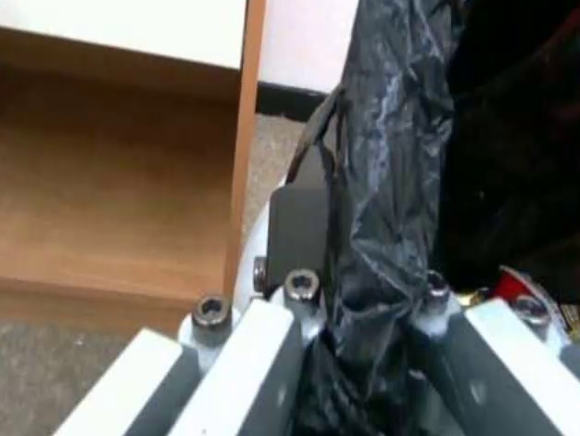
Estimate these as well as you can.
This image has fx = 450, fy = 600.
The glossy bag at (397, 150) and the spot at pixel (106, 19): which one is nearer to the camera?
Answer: glossy bag at (397, 150)
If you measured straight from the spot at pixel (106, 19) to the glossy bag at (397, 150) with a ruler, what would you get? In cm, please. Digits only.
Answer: 28
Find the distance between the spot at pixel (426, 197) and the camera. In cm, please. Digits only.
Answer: 10
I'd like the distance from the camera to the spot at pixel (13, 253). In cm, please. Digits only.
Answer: 46
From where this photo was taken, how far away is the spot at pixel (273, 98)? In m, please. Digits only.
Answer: 0.77
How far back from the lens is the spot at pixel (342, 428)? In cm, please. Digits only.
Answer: 9
